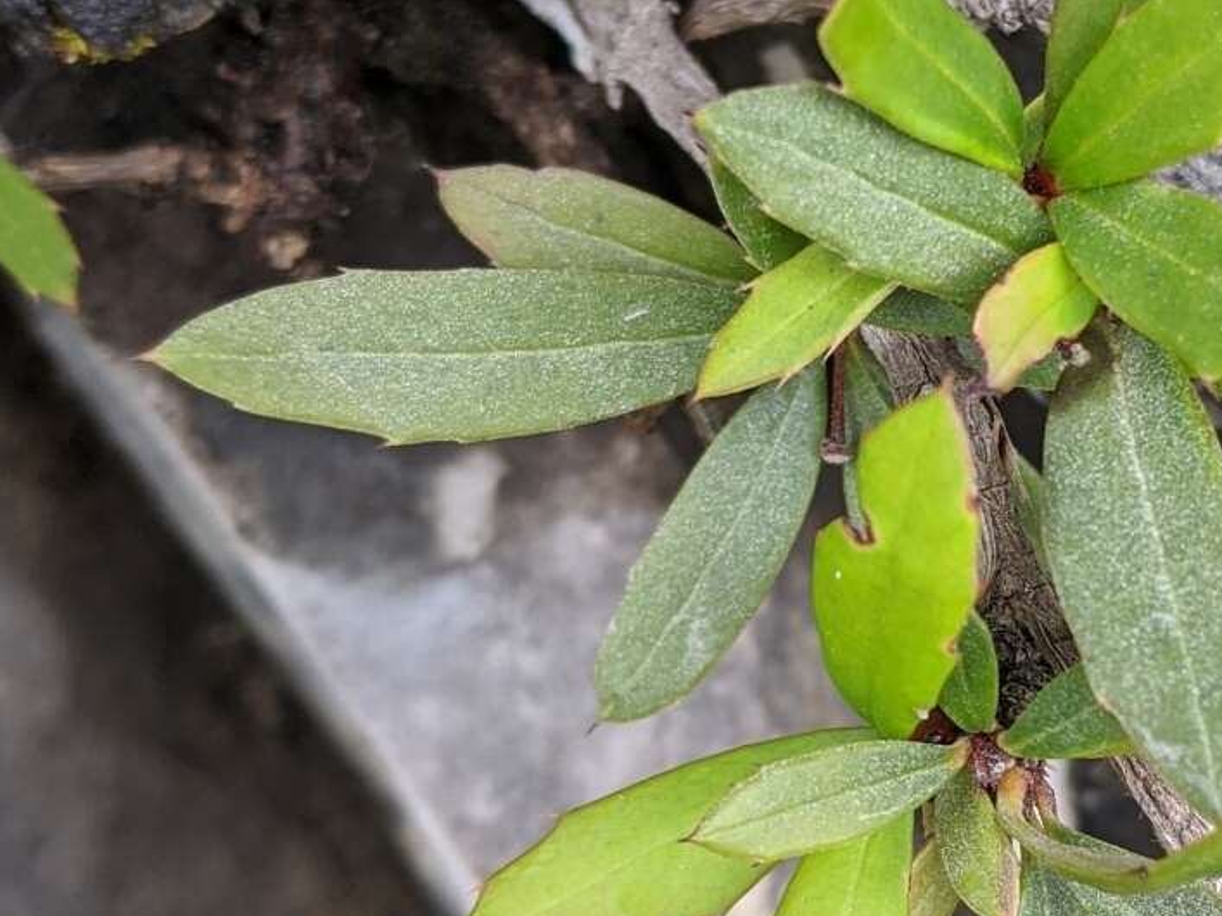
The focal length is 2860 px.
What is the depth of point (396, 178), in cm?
20.9
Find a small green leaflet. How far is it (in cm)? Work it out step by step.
Position in the image: (451, 349)
Edges: (154, 363), (714, 336)
Size in the image = sqrt((714 - 154)**2 + (363 - 336)**2) = 561 px
Actual size ~ 3.1 cm
Distance from the camera = focal length * actual size / size in the image = 2860 * 3.1 / 561 = 15.8 cm
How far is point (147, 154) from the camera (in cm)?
19.6
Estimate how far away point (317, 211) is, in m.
0.203
